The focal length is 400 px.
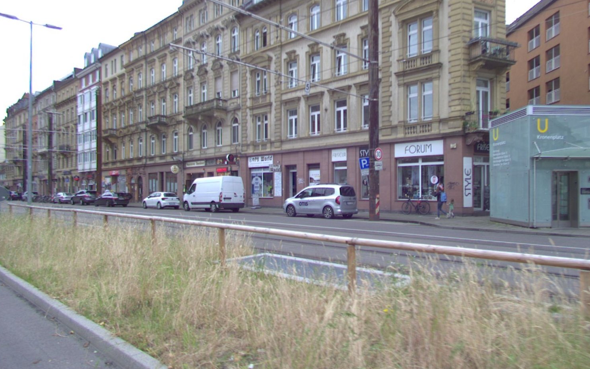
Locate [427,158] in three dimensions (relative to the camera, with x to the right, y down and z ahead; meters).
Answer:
(8.18, -1.54, 23.96)

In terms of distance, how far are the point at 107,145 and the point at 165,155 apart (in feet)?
55.1

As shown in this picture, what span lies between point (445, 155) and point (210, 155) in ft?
73.1

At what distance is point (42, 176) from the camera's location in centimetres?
7383

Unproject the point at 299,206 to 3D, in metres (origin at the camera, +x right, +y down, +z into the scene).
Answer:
(0.29, 1.15, 21.65)

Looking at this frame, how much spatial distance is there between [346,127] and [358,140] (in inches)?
182

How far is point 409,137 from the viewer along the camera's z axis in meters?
21.9

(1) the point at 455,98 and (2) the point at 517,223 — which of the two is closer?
(2) the point at 517,223

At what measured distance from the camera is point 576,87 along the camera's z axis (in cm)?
3047

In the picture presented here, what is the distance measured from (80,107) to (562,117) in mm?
62203

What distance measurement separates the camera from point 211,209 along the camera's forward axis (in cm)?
2747

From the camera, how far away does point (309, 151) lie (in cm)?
2750

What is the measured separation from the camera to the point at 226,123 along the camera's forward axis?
3478cm

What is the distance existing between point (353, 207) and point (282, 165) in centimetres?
1004

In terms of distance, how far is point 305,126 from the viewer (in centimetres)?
2795

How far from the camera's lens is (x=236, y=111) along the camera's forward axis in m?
33.8

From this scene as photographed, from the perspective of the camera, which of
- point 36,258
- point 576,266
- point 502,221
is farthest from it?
point 502,221

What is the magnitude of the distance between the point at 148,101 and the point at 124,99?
6.71 m

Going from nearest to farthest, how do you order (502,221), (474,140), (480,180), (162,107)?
1. (502,221)
2. (474,140)
3. (480,180)
4. (162,107)

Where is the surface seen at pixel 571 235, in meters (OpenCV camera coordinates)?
(9.03, 1.63, 12.52)

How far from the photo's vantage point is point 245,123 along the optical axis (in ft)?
108

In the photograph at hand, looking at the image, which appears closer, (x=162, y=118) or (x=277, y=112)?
(x=277, y=112)

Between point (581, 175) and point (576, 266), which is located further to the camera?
point (581, 175)
